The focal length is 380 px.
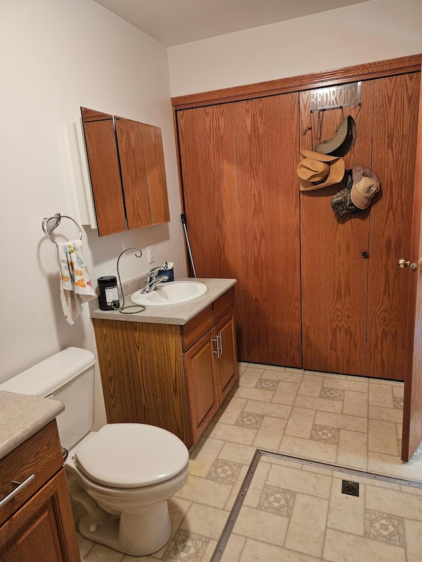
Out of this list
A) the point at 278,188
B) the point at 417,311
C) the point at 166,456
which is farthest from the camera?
the point at 278,188

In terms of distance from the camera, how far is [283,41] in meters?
2.46

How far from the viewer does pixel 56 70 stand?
69.5 inches

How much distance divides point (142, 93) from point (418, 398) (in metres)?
2.37

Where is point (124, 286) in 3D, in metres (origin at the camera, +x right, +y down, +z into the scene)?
(-0.51, 0.03, 2.27)

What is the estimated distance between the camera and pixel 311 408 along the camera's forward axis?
241 cm

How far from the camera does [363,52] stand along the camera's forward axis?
2299 millimetres

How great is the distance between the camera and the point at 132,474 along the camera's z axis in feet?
4.47

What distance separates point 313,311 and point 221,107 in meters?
1.59

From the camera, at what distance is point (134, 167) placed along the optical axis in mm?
2215

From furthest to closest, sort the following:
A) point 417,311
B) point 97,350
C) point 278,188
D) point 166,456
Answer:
1. point 278,188
2. point 97,350
3. point 417,311
4. point 166,456

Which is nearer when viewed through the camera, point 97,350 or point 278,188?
point 97,350

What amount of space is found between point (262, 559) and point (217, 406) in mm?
918

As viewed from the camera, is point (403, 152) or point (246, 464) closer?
point (246, 464)

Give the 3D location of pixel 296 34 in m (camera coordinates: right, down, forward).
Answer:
(0.54, -1.55, 2.42)

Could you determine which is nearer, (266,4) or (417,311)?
(417,311)

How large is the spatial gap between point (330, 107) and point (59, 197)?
5.72 ft

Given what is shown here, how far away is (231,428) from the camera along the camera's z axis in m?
2.27

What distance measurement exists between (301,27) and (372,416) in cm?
243

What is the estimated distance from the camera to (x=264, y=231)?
2.77 metres

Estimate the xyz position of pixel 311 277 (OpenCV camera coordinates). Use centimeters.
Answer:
(71, -2, 272)

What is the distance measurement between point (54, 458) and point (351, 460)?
1.50 m

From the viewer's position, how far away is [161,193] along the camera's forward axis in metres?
2.51
